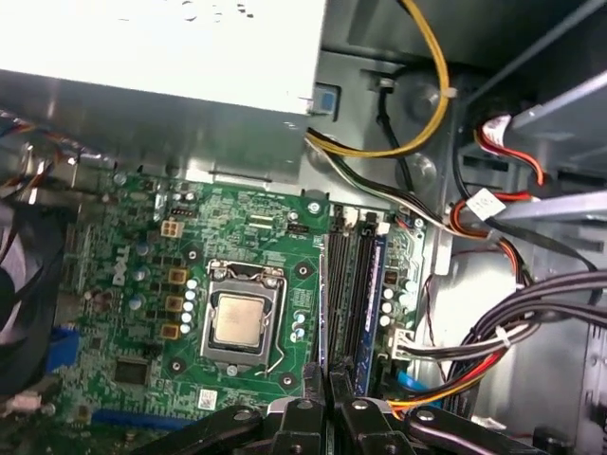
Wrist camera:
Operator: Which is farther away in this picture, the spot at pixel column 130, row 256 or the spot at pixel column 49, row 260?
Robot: The spot at pixel column 130, row 256.
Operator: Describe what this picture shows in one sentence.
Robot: A black gripper reaches into an open metal computer case, near the memory slots of a green circuit board with a square silver processor and bundles of coloured cables around it.
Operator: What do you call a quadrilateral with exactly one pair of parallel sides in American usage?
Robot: A trapezoid
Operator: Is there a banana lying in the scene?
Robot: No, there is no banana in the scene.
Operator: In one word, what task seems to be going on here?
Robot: Assembly
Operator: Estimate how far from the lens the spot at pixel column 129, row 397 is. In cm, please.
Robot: 24.9 cm.
